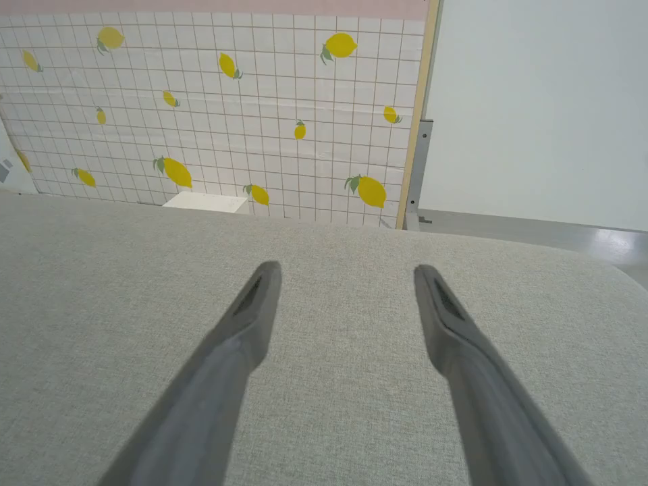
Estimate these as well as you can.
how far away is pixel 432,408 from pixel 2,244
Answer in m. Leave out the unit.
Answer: 0.498
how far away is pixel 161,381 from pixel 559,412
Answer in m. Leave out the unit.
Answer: 0.292
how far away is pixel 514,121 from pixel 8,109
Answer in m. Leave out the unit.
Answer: 1.502
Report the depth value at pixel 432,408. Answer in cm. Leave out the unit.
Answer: 22.7
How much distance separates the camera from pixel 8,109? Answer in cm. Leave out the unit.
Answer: 99.1
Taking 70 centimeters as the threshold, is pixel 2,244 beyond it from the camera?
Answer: nope
